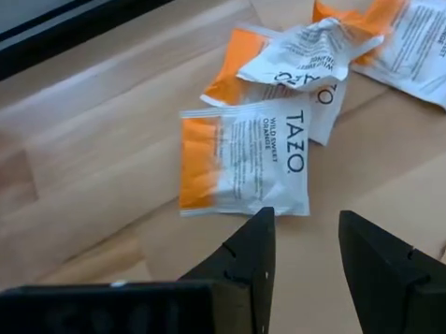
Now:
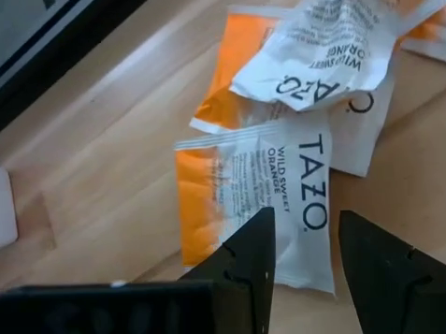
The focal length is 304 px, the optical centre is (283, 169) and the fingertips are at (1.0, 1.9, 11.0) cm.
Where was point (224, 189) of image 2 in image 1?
[224, 147]
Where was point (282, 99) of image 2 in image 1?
[282, 82]
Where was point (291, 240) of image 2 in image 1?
[277, 181]
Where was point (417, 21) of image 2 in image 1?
[361, 52]
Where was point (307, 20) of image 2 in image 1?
[297, 39]
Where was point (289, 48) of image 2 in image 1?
[282, 55]
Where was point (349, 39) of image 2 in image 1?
[326, 53]
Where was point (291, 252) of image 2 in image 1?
[276, 188]
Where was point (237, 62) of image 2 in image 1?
[241, 60]
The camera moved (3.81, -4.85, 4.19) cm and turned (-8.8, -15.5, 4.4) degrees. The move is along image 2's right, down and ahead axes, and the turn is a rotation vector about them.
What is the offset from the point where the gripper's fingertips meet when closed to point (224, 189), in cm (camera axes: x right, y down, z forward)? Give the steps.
In image 1: (224, 147)
Lens distortion: small
Corrected for the turn = (224, 147) rotated by (8.8, 15.5, -4.4) degrees = (303, 101)
Parallax in y = 101 − 189 = -88 px
Pixels from centre = 101 − 169 = -68 px
Depth = (focal length × move down − pixels from centre × move ahead) / parallax = (304 × (-4.85) − (-68) × 4.19) / (-88) = (-1474.4 − (-284.92)) / (-88) = -1189.48 / (-88) = 13.5 cm
Right of the camera = (x − centre x) × depth / focal length = (224 − 283) × 13.5 / 304 = -2.6 cm
Down from the camera = (y − centre y) × depth / focal length = (189 − 169) × 13.5 / 304 = 0.9 cm
From the fingertips = (right, down, depth) − fingertips = (-2.6, 0.9, 13.5) − (1.0, 1.9, 11.0) = (-3.6, -1.0, 2.5) cm
Between the fingers? no
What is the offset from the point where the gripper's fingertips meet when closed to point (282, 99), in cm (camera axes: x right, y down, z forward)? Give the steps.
In image 1: (282, 82)
Lens distortion: small
Corrected for the turn = (282, 82) rotated by (8.8, 15.5, -4.4) degrees = (359, 21)
Parallax in y = 21 − 99 = -78 px
Pixels from centre = 21 − 169 = -148 px
Depth = (focal length × move down − pixels from centre × move ahead) / parallax = (304 × (-4.85) − (-148) × 4.19) / (-78) = (-1474.4 − (-620.12)) / (-78) = -854.28 / (-78) = 11.0 cm
Right of the camera = (x − centre x) × depth / focal length = (282 − 283) × 11.0 / 304 = 0.0 cm
Down from the camera = (y − centre y) × depth / focal length = (99 − 169) × 11.0 / 304 = -2.5 cm
From the fingertips = (right, down, depth) − fingertips = (0.0, -2.5, 11.0) − (1.0, 1.9, 11.0) = (-1.0, -4.4, 0.0) cm
Between the fingers? no
